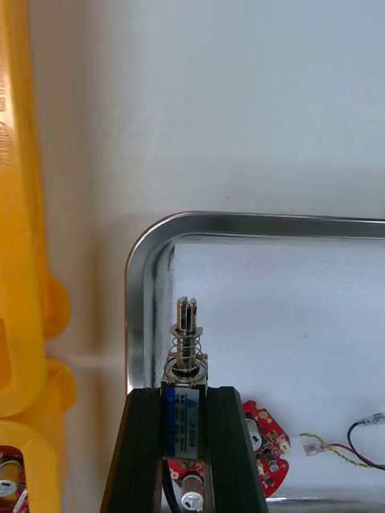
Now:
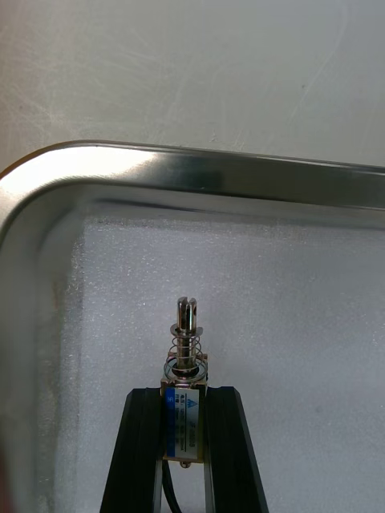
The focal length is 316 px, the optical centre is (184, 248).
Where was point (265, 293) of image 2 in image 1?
[275, 276]
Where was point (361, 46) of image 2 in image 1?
[328, 134]
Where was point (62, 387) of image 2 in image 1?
[161, 335]
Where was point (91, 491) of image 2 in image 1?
hidden
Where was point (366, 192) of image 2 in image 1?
[327, 229]
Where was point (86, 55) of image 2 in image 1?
[170, 146]
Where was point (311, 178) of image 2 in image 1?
[301, 224]
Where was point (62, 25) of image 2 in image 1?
[156, 129]
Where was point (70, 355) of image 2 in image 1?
[165, 317]
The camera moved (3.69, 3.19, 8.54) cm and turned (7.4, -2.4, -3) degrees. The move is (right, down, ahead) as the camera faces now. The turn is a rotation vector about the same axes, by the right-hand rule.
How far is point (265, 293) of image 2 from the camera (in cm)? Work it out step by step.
Same point in image 1: (275, 276)
Lens distortion: small
Without the rotation = (275, 276) rotated by (-7.4, 2.4, 3) degrees = (289, 324)
Shift in y = 324 − 293 = 31 px
Pixels from centre = 324 − 248 = 76 px
Depth = (focal length × move down − pixels from centre × move ahead) ÷ shift = (316 × 3.19 − 76 × 8.54) ÷ 31 = (1008.04 − 649.04) ÷ 31 = 359 ÷ 31 = 11.6 cm
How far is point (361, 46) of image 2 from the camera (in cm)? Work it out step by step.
Same point in image 1: (328, 134)
Lens distortion: small
Without the rotation = (328, 134) rotated by (-7.4, 2.4, 3) degrees = (343, 184)
Shift in y = 184 − 46 = 138 px
Pixels from centre = 184 − 248 = -64 px
Depth = (focal length × move down − pixels from centre × move ahead) ÷ shift = (316 × 3.19 − (-64) × 8.54) ÷ 138 = (1008.04 − (-546.56)) ÷ 138 = 1554.6 ÷ 138 = 11.3 cm
